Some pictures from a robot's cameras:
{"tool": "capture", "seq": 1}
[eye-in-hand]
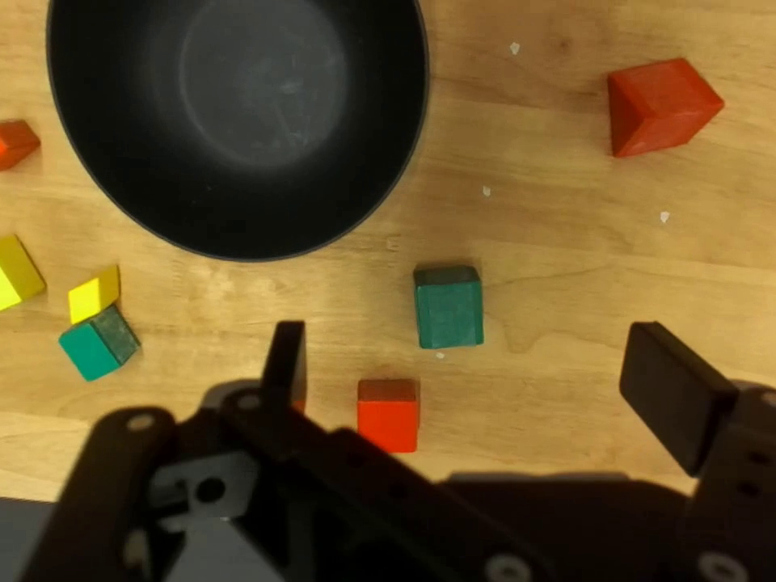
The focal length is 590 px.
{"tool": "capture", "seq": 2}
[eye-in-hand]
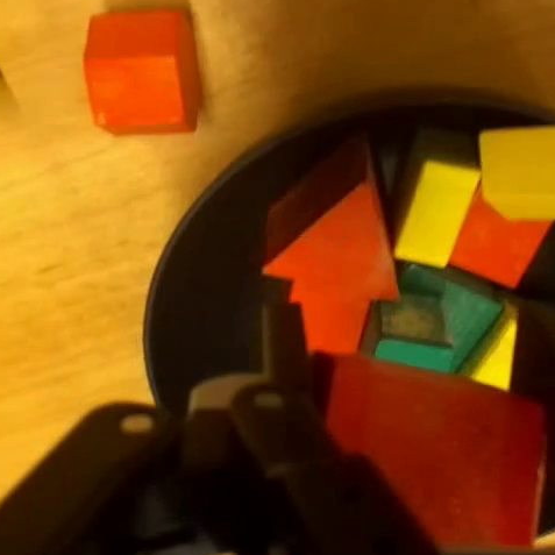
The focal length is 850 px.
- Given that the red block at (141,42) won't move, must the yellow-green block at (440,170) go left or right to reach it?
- left
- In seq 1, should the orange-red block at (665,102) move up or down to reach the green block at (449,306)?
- down
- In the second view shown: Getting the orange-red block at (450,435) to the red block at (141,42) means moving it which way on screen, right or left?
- left
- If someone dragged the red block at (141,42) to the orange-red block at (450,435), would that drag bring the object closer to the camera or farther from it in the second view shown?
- closer
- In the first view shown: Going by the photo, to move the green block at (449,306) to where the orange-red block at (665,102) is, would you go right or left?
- right
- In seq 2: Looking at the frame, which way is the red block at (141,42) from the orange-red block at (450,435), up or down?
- up
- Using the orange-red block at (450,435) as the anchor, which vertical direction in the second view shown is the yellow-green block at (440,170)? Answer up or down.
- up
